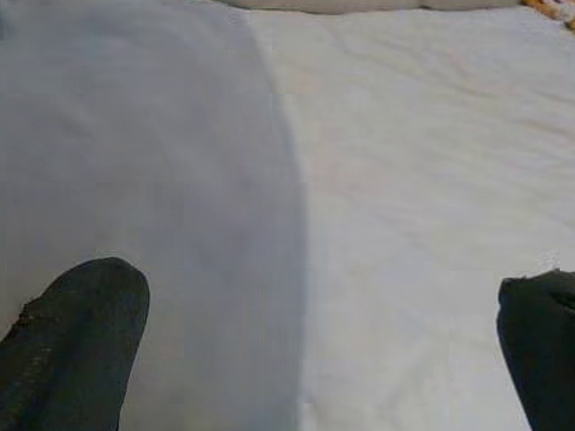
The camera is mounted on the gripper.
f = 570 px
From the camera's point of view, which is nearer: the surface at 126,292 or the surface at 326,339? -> The surface at 126,292
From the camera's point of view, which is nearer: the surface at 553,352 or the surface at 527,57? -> The surface at 553,352
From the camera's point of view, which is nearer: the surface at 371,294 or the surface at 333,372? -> The surface at 333,372
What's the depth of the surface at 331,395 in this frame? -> 33.5 cm
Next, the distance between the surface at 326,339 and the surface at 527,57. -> 73.2 cm
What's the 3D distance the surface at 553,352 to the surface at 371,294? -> 34.2 cm
